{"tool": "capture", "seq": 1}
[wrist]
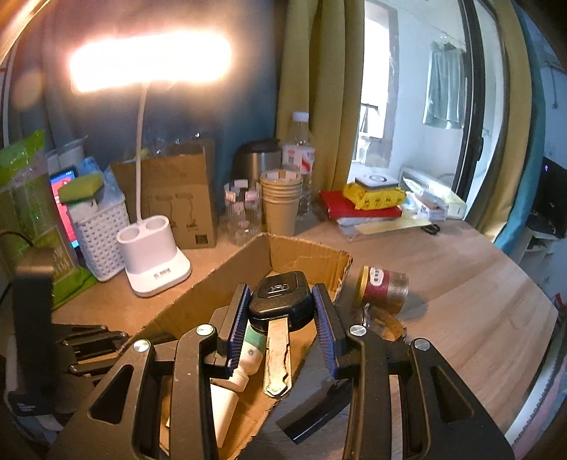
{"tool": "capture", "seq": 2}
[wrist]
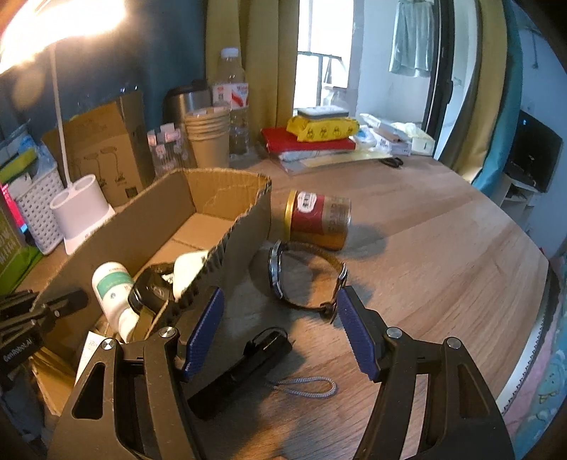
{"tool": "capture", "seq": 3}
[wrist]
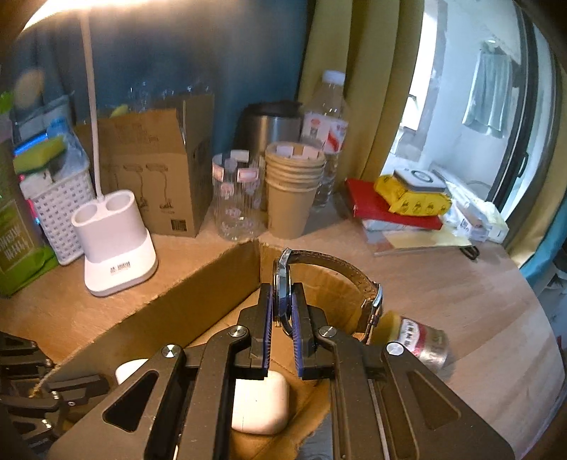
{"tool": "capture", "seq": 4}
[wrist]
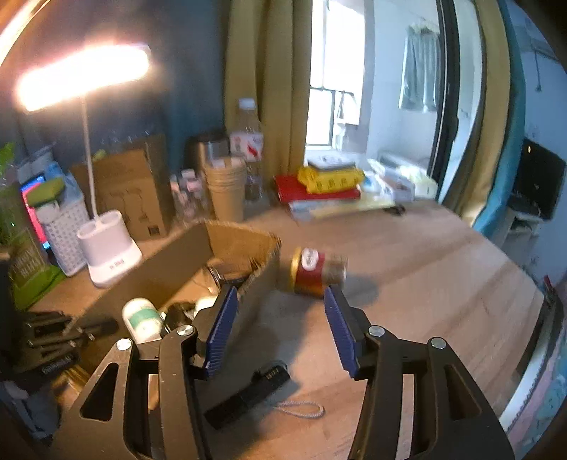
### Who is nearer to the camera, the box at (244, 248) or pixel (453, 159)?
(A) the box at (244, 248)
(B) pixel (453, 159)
(A) the box at (244, 248)

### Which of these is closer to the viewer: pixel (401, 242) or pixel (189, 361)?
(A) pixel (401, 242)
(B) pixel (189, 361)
(B) pixel (189, 361)

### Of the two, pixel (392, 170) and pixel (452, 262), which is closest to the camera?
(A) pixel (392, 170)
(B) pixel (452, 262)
(B) pixel (452, 262)

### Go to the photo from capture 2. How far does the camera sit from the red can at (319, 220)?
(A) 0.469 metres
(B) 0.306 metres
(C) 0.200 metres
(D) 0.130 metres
(C) 0.200 metres

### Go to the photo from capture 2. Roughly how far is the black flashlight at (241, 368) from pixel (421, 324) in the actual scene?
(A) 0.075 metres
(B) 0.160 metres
(B) 0.160 metres

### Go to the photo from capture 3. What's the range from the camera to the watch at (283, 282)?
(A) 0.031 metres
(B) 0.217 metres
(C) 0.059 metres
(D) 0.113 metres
(D) 0.113 metres

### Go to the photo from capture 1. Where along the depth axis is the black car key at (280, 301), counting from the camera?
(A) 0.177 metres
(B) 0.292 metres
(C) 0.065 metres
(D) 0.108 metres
(D) 0.108 metres

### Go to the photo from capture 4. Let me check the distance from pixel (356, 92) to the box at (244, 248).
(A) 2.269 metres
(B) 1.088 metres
(A) 2.269 metres

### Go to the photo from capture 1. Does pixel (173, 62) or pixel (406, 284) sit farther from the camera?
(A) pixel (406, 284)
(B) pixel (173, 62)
(A) pixel (406, 284)

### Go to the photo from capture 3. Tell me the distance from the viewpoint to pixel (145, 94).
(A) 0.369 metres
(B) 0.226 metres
(B) 0.226 metres

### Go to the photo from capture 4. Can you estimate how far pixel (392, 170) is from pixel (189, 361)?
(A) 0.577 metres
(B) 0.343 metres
(A) 0.577 metres

